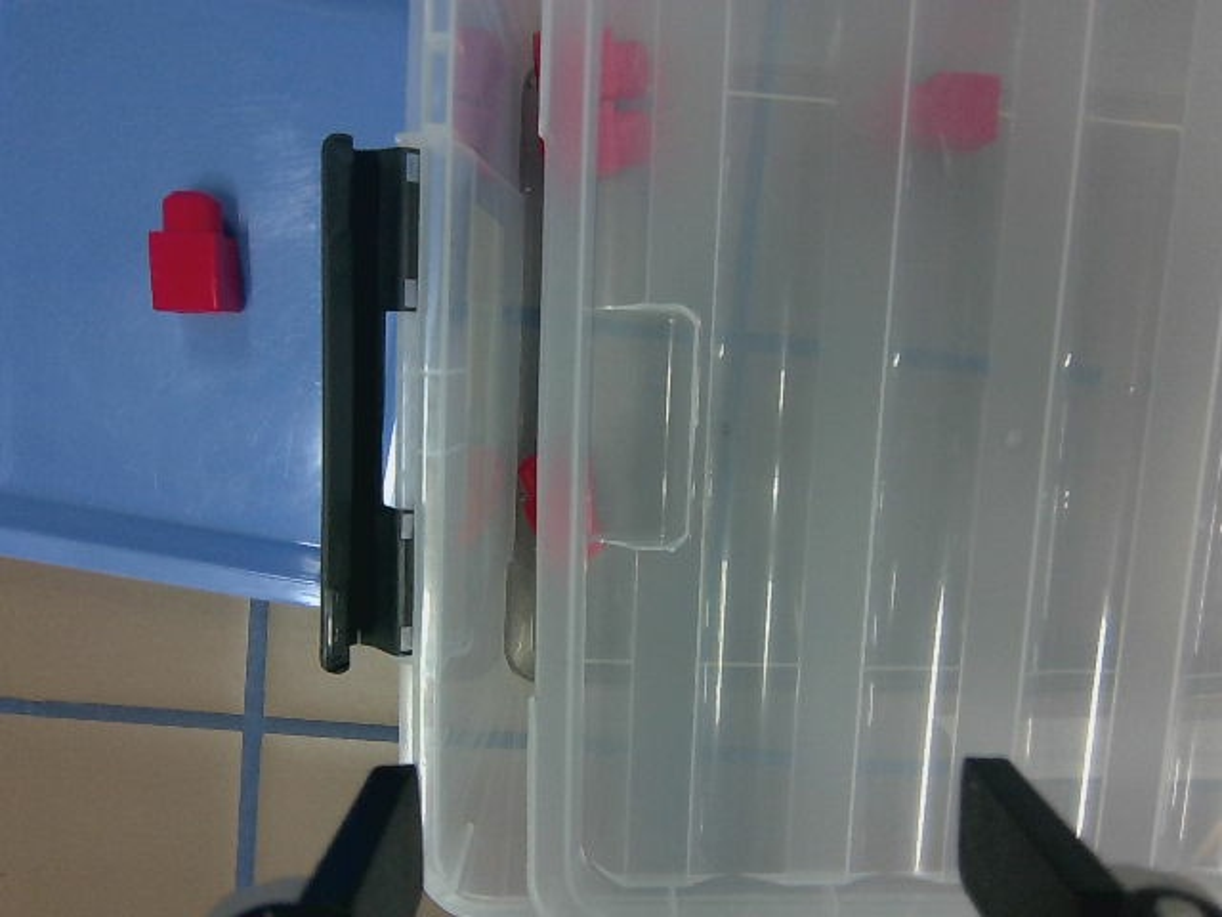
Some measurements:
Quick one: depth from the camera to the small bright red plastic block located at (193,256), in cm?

Approx. 41.6 centimetres.

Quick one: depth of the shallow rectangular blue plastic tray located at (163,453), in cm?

Approx. 45.7 centimetres.

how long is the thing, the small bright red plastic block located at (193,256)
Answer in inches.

Approx. 2.3 inches.

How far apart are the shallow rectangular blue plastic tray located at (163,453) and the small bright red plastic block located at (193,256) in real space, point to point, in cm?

Approx. 10.7 centimetres.

